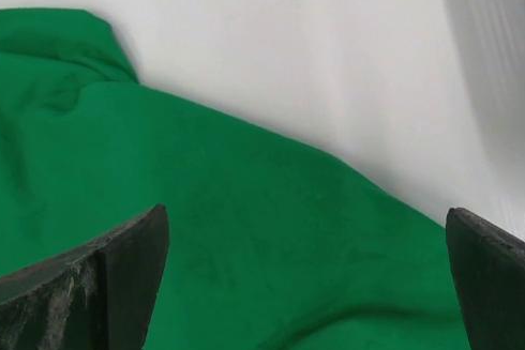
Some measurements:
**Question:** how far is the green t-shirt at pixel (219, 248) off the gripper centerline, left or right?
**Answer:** 6.6 centimetres left.

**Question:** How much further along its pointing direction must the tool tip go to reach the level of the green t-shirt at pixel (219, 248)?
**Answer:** 7.8 centimetres.

